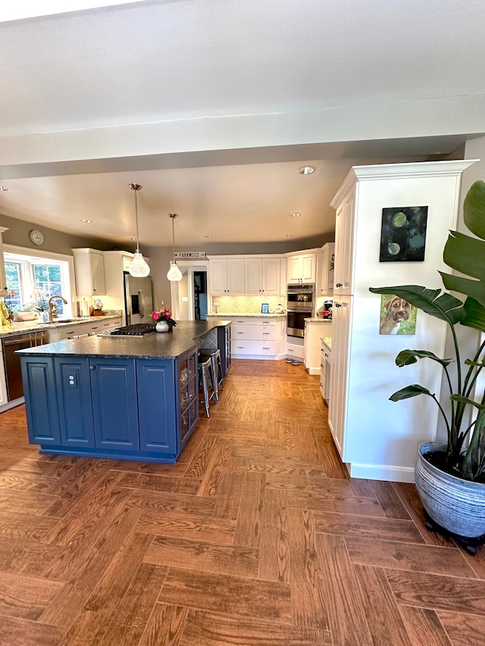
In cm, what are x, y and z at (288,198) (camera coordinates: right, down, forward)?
(58, -156, 323)

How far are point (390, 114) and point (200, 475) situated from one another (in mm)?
2956

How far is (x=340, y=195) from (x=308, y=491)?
7.94 feet

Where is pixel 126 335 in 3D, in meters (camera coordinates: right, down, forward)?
(-1.34, 0.15, 2.98)

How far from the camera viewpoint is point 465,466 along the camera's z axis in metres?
1.50

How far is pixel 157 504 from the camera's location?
1.80 meters

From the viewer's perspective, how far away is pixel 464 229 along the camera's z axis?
1.77 m

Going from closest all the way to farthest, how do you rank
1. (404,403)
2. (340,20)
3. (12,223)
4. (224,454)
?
(340,20)
(404,403)
(224,454)
(12,223)

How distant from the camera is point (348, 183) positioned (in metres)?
1.98

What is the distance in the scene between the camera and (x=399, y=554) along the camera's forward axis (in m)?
1.46

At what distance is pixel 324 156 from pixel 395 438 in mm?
2239

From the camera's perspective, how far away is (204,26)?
120 centimetres

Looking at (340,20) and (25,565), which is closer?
(340,20)

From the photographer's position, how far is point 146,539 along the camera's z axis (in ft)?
5.04

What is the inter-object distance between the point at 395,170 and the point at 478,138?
56 centimetres

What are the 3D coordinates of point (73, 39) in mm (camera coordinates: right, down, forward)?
(-828, -1390, 1258)

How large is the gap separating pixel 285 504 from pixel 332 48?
2.72 m

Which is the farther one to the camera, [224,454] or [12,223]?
[12,223]

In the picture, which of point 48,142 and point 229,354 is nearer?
point 48,142

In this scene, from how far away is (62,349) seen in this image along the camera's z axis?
2359 mm

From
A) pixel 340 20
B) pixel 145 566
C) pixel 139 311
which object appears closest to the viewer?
pixel 340 20

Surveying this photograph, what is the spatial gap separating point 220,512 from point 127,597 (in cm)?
64

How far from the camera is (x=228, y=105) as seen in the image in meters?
1.73
